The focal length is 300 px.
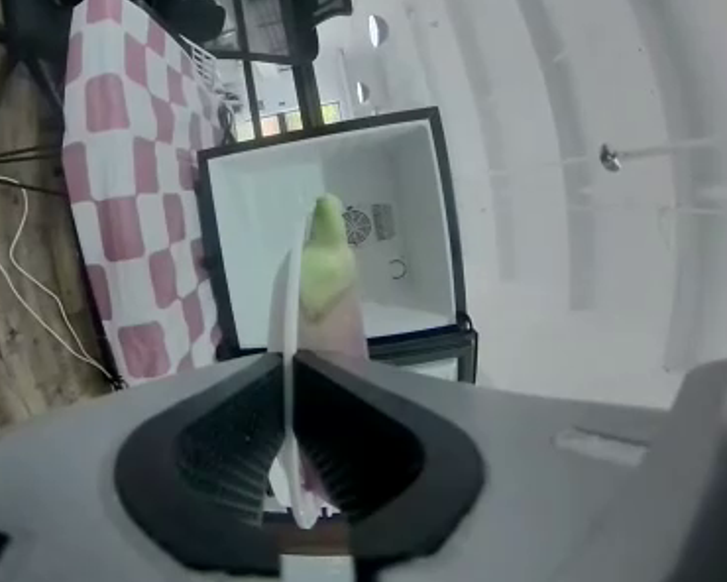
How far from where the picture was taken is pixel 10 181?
1.574ft

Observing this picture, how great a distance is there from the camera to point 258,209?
0.723 metres

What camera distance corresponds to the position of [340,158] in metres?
0.712

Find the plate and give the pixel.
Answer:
(283, 323)

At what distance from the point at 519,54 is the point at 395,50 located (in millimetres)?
2303

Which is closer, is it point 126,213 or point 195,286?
point 126,213

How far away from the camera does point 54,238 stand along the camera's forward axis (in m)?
0.719

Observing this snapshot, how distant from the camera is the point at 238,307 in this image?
1.935ft

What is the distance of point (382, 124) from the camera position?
0.508 metres

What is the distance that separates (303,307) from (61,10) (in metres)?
0.858

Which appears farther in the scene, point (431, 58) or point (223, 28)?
point (431, 58)

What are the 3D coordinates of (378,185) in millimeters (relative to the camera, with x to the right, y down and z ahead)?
(46, -266, 746)

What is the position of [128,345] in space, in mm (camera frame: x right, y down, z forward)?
(-329, 99, 353)

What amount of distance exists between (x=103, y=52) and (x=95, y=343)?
122.3cm

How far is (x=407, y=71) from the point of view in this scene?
4383mm

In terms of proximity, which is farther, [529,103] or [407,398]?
[529,103]

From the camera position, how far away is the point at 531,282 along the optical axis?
4.239 meters

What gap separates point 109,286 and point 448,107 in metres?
5.407
